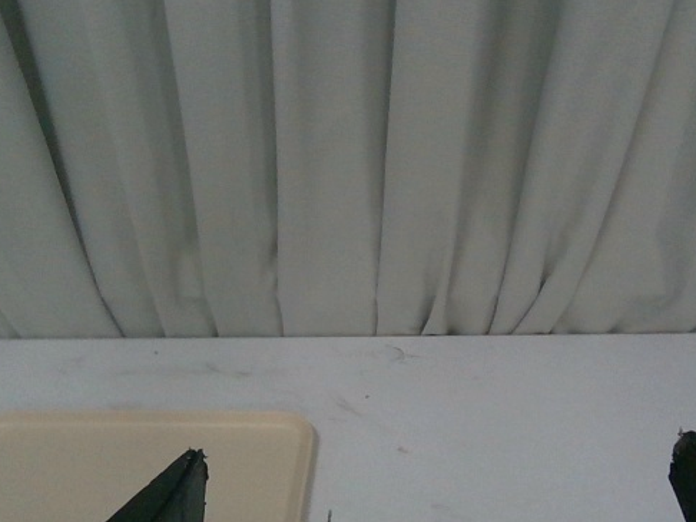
[request] Am I to the right of the plate @ <83, 506>, meaning I should slide left? Answer yes or no.
[reply] yes
[request] How far must you still advance to be level with the plate @ <83, 506> (centimeters)? Reply in plain English.
[reply] Only counting the approach direction, the plate @ <83, 506> is forward of the fingertip plane by 22.6 cm.
